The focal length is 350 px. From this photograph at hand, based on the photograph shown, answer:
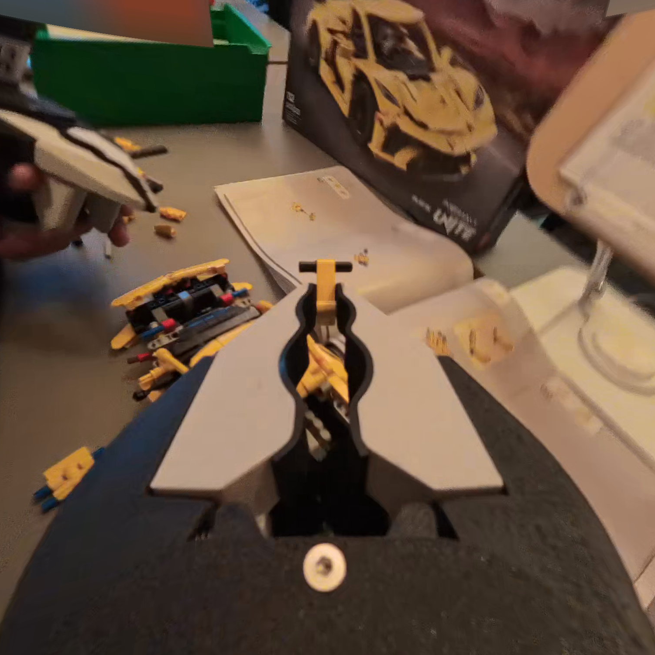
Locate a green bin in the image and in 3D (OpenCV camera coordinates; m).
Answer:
(148,83), at (-0.230, -0.315, 0.457)

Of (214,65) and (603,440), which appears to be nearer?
(603,440)

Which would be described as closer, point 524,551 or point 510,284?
point 524,551

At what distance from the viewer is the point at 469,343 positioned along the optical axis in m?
0.305

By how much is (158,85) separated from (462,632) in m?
0.598

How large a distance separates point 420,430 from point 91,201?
28.7cm

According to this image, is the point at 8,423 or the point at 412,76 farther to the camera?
the point at 412,76

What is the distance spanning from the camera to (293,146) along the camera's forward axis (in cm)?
52.9

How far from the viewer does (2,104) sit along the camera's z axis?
0.223 m

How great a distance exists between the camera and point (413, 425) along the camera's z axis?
76 mm

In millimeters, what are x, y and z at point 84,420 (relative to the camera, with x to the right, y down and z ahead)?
(-165, 64, 243)

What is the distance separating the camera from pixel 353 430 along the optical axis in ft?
0.244

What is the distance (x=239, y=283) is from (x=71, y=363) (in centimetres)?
14.6

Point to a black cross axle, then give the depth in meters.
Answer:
(343,267), 0.152 meters

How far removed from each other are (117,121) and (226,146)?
0.473ft

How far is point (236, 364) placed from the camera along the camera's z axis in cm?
9.3

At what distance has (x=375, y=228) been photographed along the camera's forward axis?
0.417m

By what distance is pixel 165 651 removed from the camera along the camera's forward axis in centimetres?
4.3

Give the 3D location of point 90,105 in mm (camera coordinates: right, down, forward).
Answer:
(-300, -283, 452)
